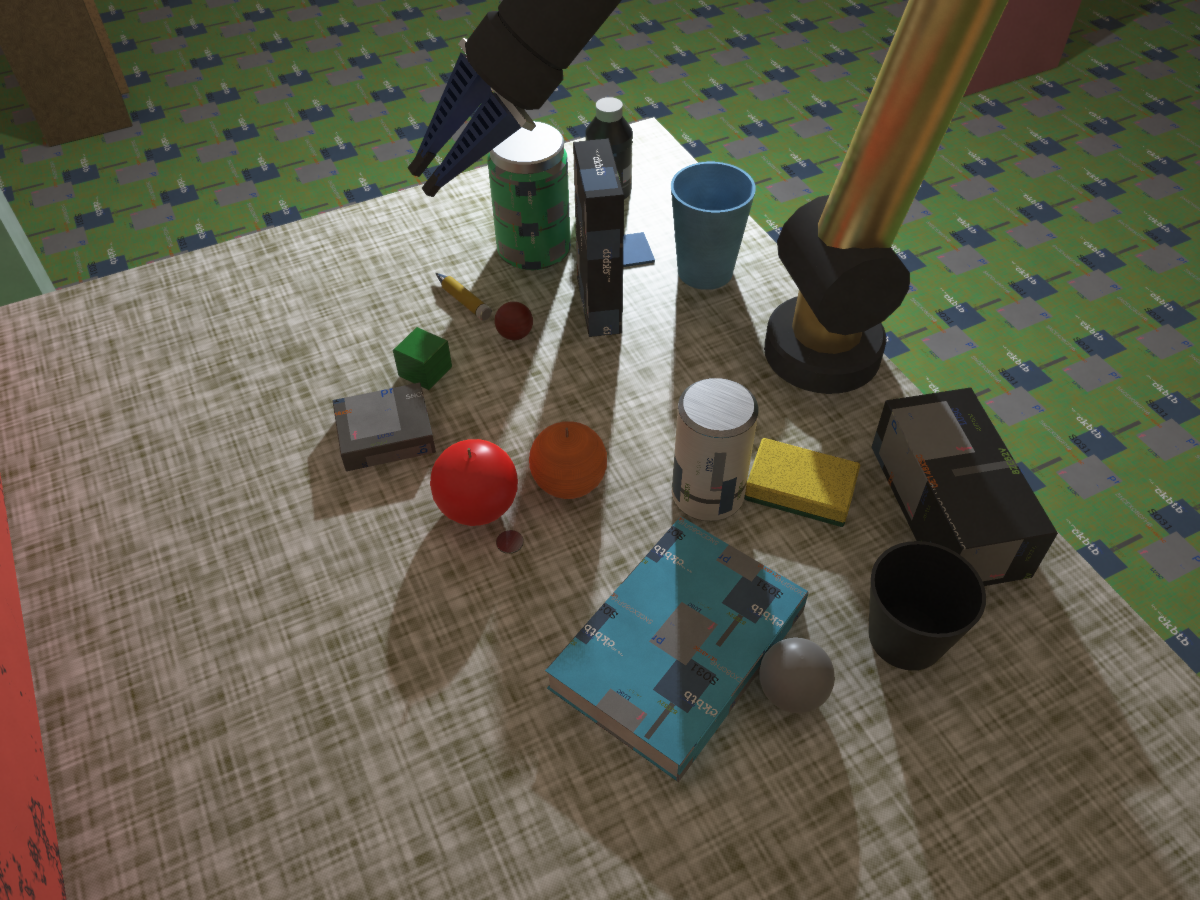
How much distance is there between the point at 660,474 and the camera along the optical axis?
94.4cm

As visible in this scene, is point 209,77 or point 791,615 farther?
point 209,77

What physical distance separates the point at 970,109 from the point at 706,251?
73.20 inches

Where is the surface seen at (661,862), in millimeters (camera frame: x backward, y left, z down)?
(-718, -43, 291)

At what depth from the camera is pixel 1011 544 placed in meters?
0.816

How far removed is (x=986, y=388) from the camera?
196.0 cm

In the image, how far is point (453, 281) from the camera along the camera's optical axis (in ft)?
3.600

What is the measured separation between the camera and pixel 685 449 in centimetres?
84.8

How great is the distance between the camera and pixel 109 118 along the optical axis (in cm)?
252.3

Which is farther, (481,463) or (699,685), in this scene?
(481,463)

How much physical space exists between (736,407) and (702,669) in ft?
0.696

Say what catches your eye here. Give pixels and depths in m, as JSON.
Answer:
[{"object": "book", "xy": [676, 645], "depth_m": 0.795}]

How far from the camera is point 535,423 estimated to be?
98.6cm

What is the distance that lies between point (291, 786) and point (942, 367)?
1.589 metres

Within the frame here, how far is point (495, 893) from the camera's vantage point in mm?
705

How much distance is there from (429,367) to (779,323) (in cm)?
35.2

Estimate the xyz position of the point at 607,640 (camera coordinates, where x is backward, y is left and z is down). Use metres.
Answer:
(-0.798, -0.006, 0.149)

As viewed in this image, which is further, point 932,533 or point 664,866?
point 932,533
